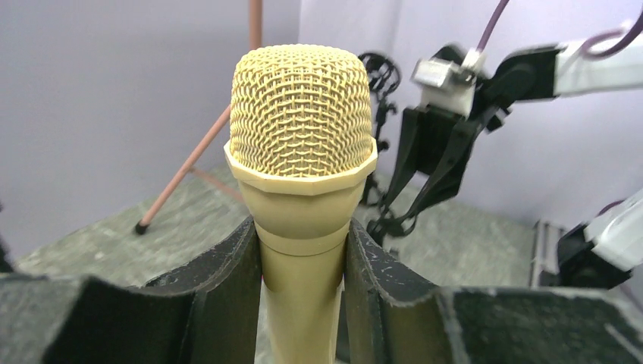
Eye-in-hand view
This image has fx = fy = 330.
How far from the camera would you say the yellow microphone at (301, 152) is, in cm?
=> 9 centimetres
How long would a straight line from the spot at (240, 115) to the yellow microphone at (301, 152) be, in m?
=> 0.02 metres
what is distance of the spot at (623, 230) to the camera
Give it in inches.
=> 16 inches
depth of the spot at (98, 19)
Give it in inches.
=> 20 inches
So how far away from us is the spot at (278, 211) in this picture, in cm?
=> 10 centimetres
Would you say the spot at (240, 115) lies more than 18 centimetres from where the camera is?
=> nope
